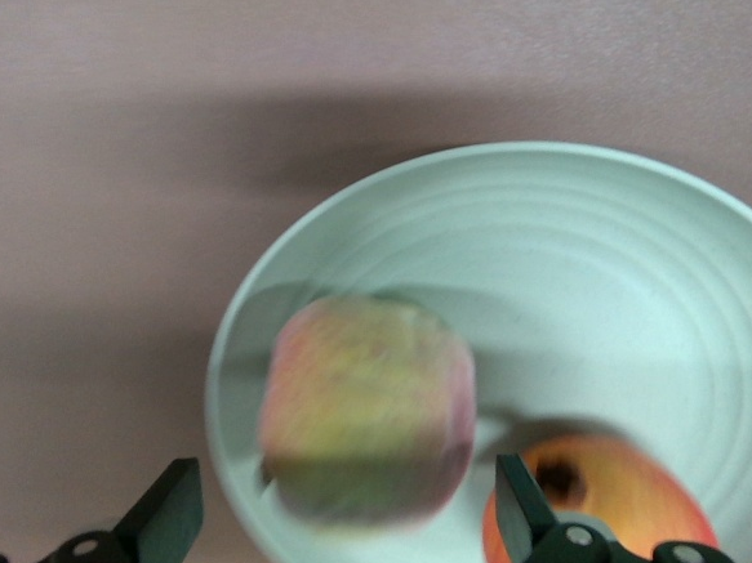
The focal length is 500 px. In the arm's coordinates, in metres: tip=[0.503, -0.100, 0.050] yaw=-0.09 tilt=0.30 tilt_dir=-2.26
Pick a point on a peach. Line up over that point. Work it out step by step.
Peach: at (369, 409)
Where the gripper would land: (349, 466)
Offset right in the image ≈ 0.009 m
Offset up in the image ≈ 0.028 m
Image right, in the arm's axes = (cos(yaw), sin(yaw)) = (cos(-0.09), sin(-0.09)) = (0.996, -0.090)
Image up, in the arm's axes = (-sin(yaw), cos(yaw)) = (0.090, 0.996)
Move = offset right × image right + offset up × image up = 0.009 × (0.996, -0.090) + 0.028 × (0.090, 0.996) = (0.011, 0.027) m
Goal = tip + move = (0.503, -0.100) + (0.011, 0.027) = (0.514, -0.073) m
Distance to move = √(0.011² + 0.027²) = 0.029 m
Lined up before moving (within 0.02 m)? 0.029 ≥ 0.02, so no
